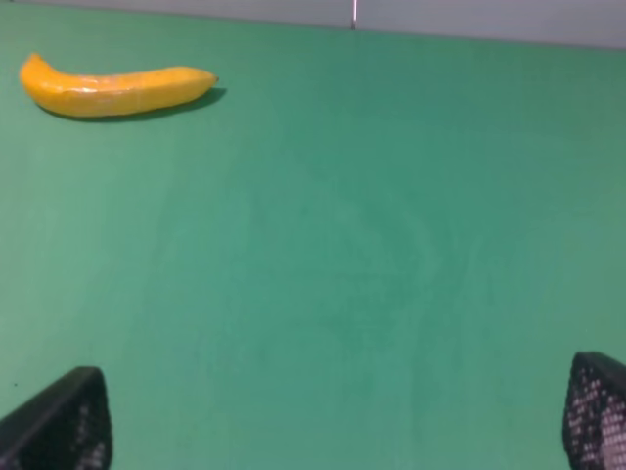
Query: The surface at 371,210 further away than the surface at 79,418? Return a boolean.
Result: true
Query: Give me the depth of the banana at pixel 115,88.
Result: 54.2 centimetres
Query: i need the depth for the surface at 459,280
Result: 43.1 centimetres
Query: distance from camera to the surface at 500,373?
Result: 38.2 centimetres
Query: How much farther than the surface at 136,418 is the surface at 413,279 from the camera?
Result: 6.7 centimetres
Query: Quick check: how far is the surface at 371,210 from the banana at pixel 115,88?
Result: 26.1 centimetres
